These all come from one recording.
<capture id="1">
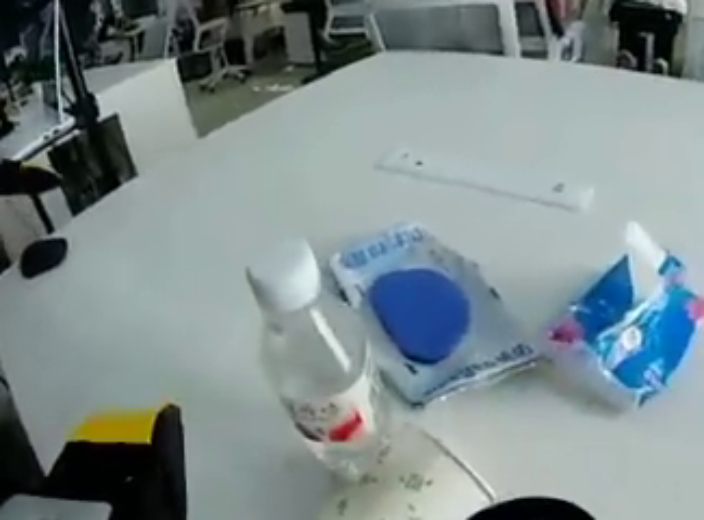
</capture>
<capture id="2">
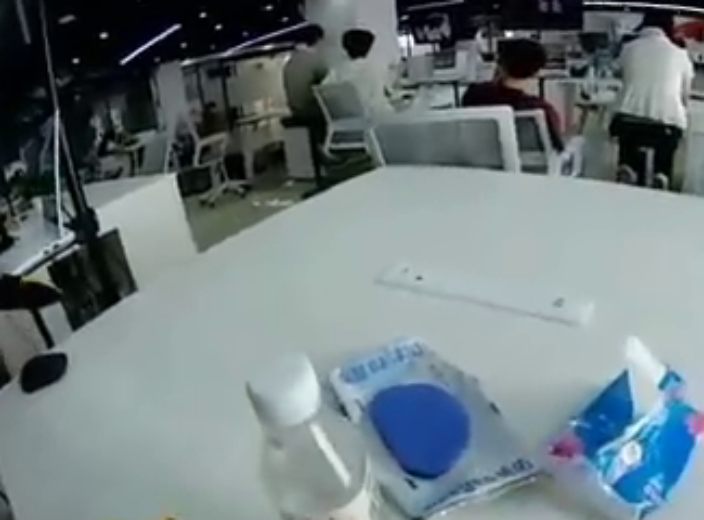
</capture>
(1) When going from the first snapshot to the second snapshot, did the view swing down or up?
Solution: up
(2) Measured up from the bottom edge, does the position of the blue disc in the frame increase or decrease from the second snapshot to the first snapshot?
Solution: increase
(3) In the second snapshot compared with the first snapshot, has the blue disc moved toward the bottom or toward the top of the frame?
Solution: toward the bottom
